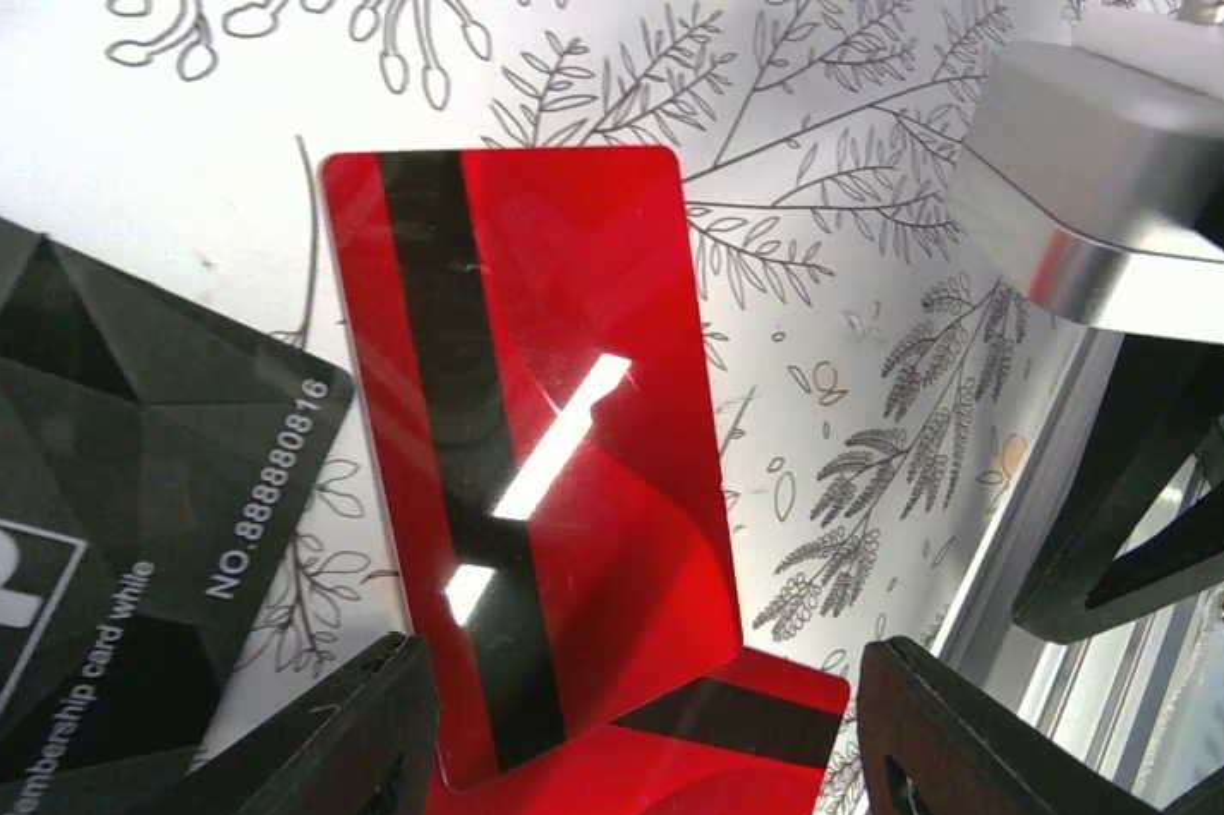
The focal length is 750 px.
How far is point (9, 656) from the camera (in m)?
0.074
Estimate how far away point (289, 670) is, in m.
0.089
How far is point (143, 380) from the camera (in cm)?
7.9
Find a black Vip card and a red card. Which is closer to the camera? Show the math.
Black Vip card: at (124, 424), depth ≈ 7.8 cm
Red card: at (517, 261), depth ≈ 10.2 cm
Compare the depths: 7.8 < 10.2
Answer: black Vip card
